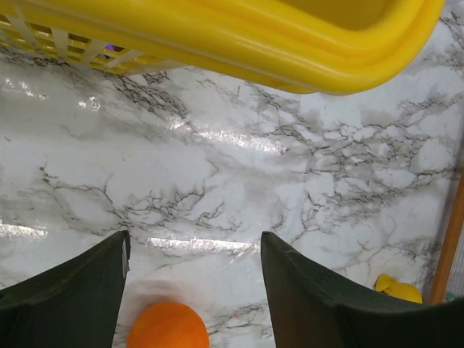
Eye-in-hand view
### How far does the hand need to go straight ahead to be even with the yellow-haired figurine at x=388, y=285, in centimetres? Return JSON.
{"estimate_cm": 10.1}

